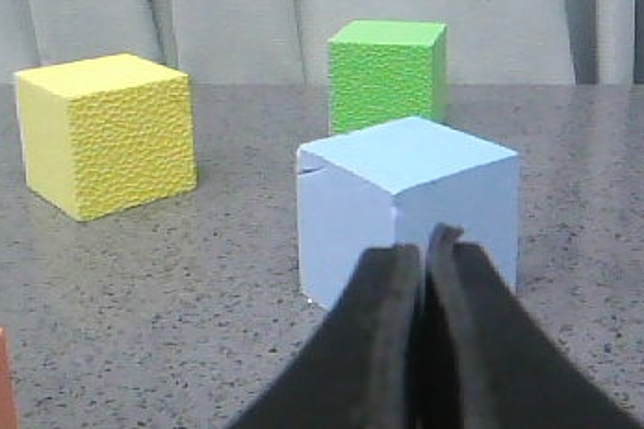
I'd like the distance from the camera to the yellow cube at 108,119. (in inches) 16.5
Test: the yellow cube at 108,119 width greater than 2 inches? yes
